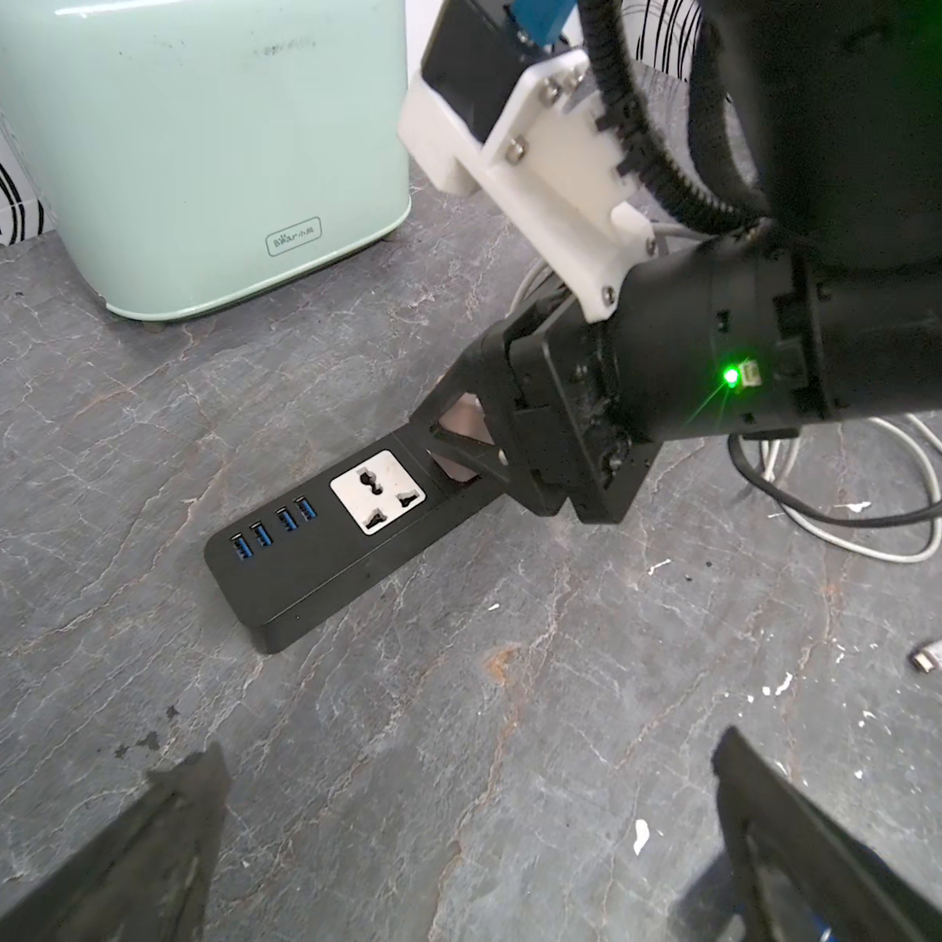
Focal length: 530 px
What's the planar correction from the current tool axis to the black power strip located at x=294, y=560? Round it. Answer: The in-plane displacement from the gripper axis to the black power strip located at x=294, y=560 amounts to 0.07 m left and 0.05 m down.
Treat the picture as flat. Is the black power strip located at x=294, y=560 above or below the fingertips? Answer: The black power strip located at x=294, y=560 appears above the fingertips in the picture.
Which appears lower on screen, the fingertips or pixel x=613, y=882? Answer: Pixel x=613, y=882 is lower in the image.
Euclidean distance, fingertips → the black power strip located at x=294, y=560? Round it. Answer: The straight-line distance between the gripper tips and the black power strip located at x=294, y=560 is 0.16 m.
